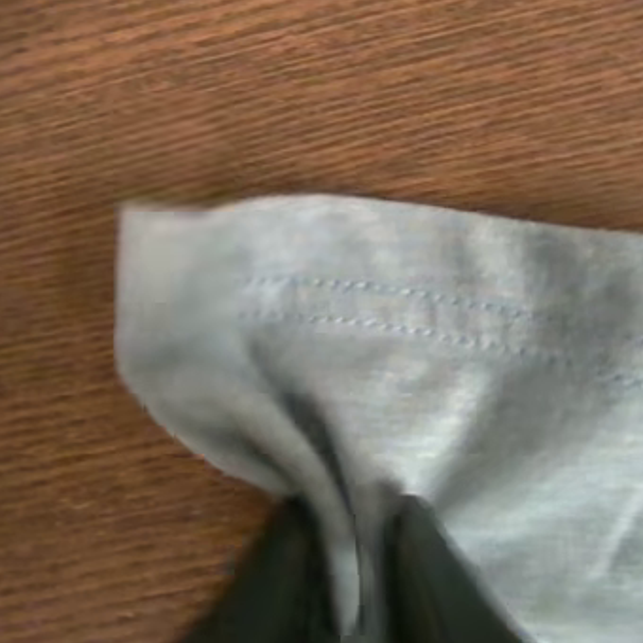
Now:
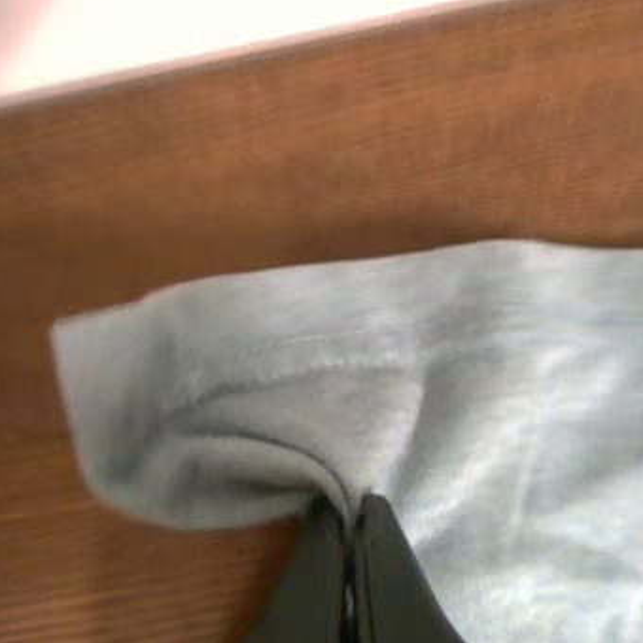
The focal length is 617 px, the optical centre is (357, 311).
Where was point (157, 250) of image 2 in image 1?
[43, 167]
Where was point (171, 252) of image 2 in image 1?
[60, 169]
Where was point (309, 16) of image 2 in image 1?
out of view
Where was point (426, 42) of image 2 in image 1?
out of view
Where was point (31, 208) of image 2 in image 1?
out of view
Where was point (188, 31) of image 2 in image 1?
out of view
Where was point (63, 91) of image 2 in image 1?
out of view
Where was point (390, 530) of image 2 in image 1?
on the gripper
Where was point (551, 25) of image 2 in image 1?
out of view
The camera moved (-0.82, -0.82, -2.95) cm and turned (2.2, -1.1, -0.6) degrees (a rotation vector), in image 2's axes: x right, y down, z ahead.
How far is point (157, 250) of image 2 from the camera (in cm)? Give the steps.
Same point in image 1: (43, 167)
Lens distortion: small
With the camera's turn undone = (43, 167) rotated by (-2.2, 1.1, 0.6) degrees = (62, 190)
Parallax in x = 62 - 157 = -95 px
Pixels from centre = 62 - 357 = -295 px
Depth = (focal length · move right - pixels from centre · move ahead) / parallax = (617 · (-0.82) - (-295) · (-2.95)) / (-95) = (-505.94 - 870.25) / (-95) = -1376.19 / (-95) = 14.5 cm
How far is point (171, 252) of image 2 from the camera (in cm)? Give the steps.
Same point in image 1: (60, 169)
Lens distortion: small
With the camera's turn undone = (60, 169) rotated by (-2.2, 1.1, 0.6) degrees = (78, 192)
Parallax in x = 78 - 171 = -93 px
Pixels from centre = 78 - 357 = -279 px
Depth = (focal length · move right - pixels from centre · move ahead) / parallax = (617 · (-0.82) - (-279) · (-2.95)) / (-93) = (-505.94 - 823.05) / (-93) = -1328.99 / (-93) = 14.3 cm
